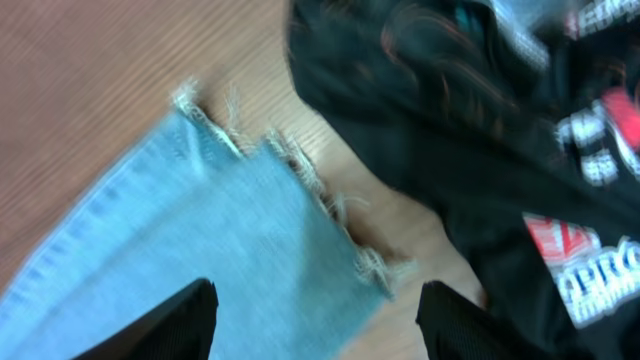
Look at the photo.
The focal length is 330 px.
Q1. With depth held fixed, what translation aligns the gripper with the dark garment at (447, 116) in metres? Positive means right and up.
A1. 0.061, 0.035

Q2. What's the camera depth reading for the dark garment at (447, 116) in metres?
A2. 0.152

